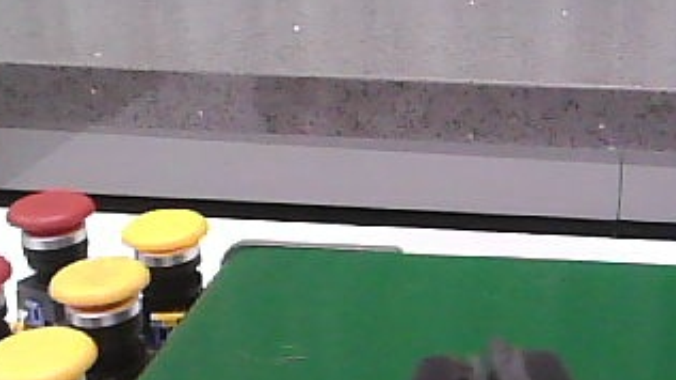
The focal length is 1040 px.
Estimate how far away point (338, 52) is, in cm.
67.0
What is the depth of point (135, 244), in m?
0.467
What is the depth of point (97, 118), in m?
0.653
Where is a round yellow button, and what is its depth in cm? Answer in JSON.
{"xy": [161, 231], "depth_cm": 47.8}
